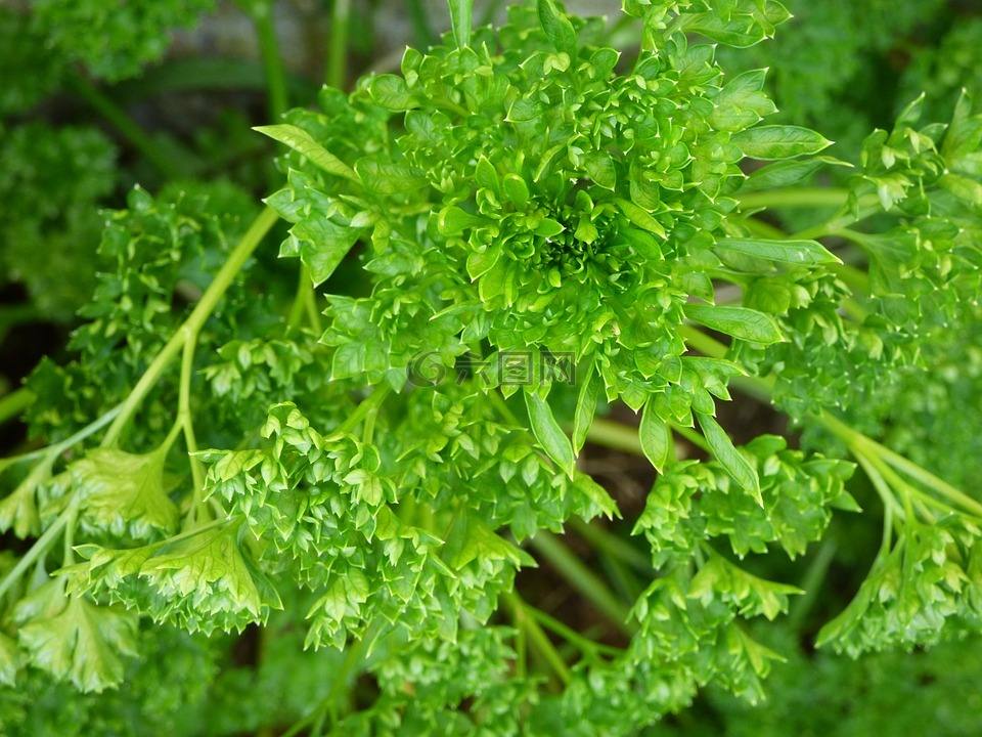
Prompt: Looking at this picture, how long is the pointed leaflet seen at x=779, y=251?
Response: Probably 0.013 metres.

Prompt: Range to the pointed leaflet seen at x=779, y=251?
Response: Maybe 0.147 metres.

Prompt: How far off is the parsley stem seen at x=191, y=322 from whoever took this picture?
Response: That's 0.162 metres.

